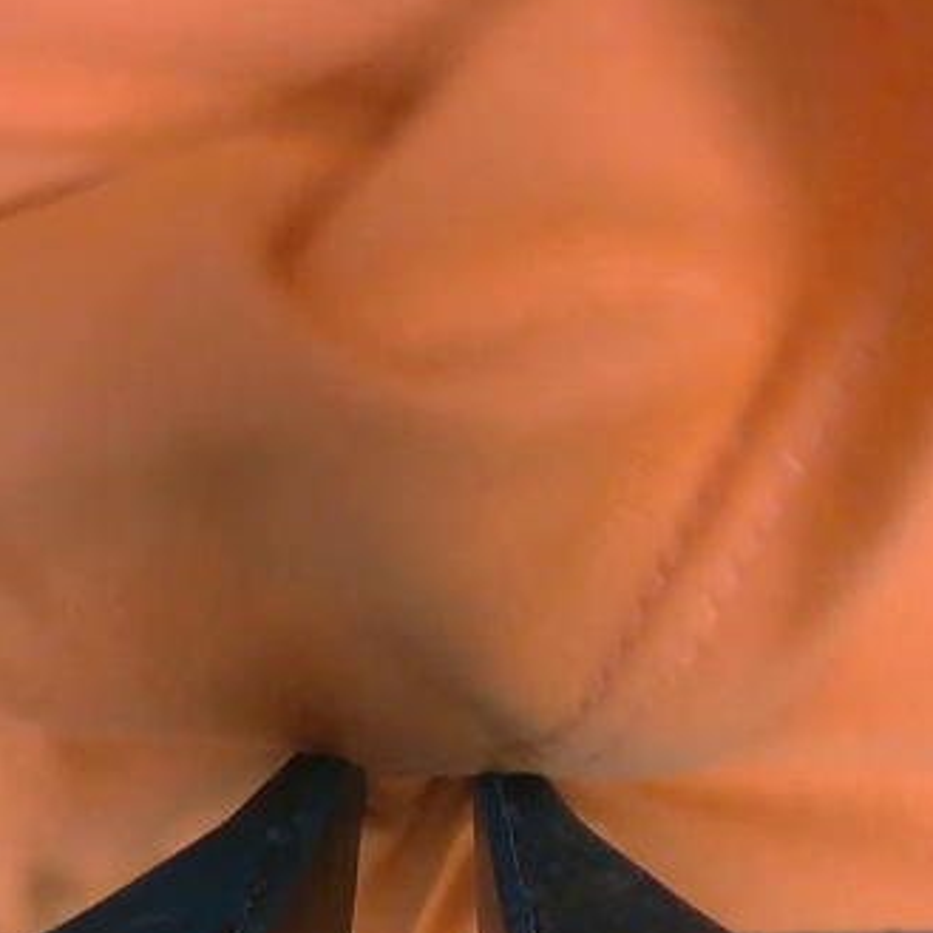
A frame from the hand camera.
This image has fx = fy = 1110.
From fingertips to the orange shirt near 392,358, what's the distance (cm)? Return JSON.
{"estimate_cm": 5}
